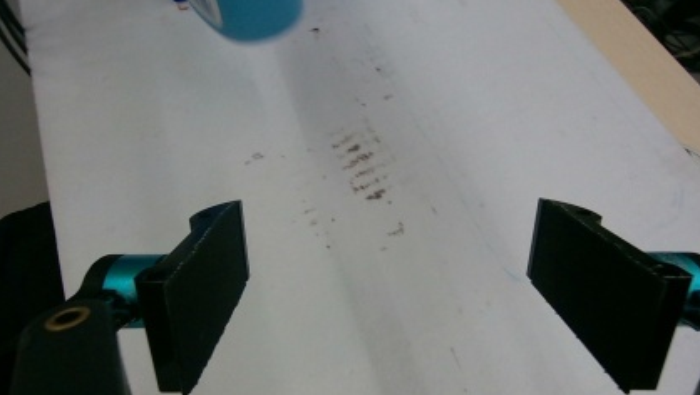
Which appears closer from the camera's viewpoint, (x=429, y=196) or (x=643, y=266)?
(x=643, y=266)

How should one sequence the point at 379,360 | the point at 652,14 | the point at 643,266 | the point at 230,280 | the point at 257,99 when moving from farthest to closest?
the point at 652,14 → the point at 257,99 → the point at 379,360 → the point at 230,280 → the point at 643,266

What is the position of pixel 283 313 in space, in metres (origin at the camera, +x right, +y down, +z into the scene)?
(-0.048, 0.084, 0.262)

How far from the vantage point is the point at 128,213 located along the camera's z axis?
0.939ft

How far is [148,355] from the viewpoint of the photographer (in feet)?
0.822

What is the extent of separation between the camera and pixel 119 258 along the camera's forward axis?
3.02 inches

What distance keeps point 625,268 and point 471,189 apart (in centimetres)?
23.1

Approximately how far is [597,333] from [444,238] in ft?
0.673

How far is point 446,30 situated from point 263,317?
12.10 inches

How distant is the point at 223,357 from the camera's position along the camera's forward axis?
251 mm

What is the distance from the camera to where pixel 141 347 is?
0.252m

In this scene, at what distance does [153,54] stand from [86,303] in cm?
34.7

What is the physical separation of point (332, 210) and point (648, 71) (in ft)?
1.181

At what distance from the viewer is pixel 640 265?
0.222 feet

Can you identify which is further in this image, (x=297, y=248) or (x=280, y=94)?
(x=280, y=94)

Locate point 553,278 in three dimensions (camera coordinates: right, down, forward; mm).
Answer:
(52, 21, 93)

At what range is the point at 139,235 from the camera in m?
0.280

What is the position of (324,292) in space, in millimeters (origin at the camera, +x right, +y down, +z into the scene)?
(-19, 69, 267)

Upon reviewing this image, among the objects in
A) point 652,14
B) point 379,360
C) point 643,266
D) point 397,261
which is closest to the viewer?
point 643,266

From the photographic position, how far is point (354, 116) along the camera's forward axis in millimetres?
319

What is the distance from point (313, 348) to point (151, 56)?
0.300m

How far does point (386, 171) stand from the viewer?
0.302 meters
